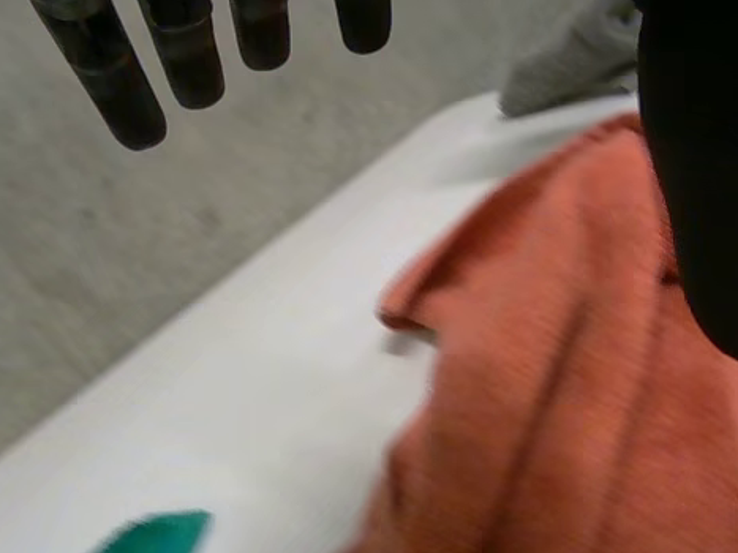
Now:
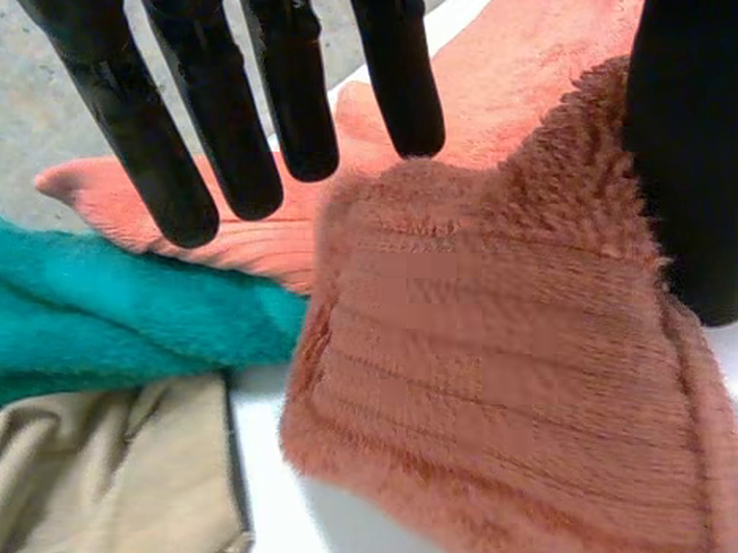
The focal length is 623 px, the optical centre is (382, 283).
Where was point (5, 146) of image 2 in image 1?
out of view
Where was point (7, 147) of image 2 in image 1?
out of view
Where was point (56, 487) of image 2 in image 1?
out of view
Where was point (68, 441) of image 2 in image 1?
out of view
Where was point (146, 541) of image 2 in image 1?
out of view
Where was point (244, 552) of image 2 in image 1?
out of view
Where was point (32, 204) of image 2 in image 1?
out of view
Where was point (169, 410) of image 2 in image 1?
out of view
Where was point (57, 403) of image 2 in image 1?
out of view
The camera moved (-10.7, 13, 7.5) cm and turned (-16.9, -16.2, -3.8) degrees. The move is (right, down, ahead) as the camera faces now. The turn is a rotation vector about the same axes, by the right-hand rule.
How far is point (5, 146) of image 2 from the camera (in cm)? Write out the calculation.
Match in image 1: out of view, so can't triangulate
Estimated depth ≈ 55.6 cm
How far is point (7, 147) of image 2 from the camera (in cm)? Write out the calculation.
Match in image 1: out of view, so can't triangulate
Estimated depth ≈ 55.7 cm
